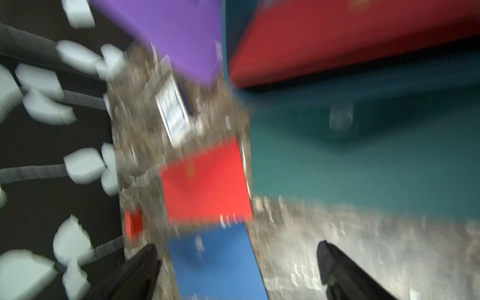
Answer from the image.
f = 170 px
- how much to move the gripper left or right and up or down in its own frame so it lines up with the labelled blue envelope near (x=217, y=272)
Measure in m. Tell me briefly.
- The gripper should go 0.035 meters left and 0.206 meters down.
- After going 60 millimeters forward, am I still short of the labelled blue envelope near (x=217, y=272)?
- Yes.
